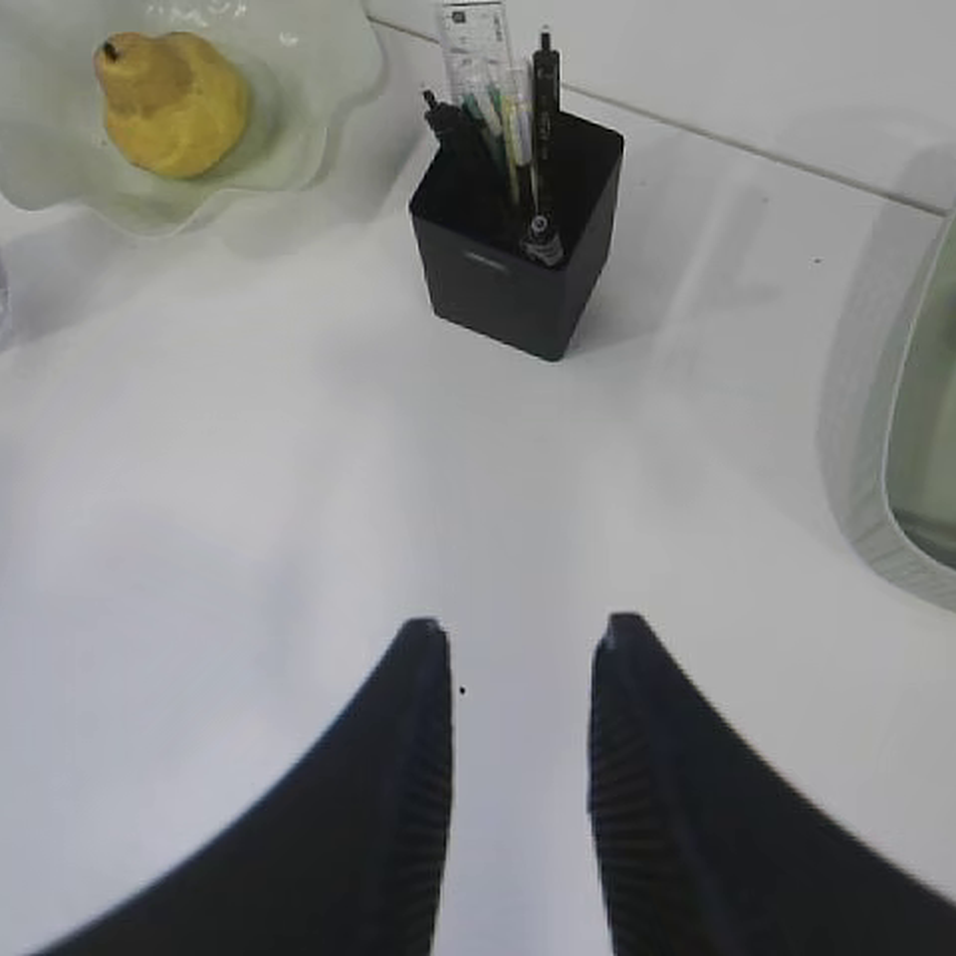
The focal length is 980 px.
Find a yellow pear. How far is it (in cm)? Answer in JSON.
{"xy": [178, 100], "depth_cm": 49.7}
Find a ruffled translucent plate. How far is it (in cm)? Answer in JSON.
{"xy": [307, 54], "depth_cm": 56.3}
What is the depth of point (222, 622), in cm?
47.1
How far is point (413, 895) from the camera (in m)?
0.09
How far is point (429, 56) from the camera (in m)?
0.57
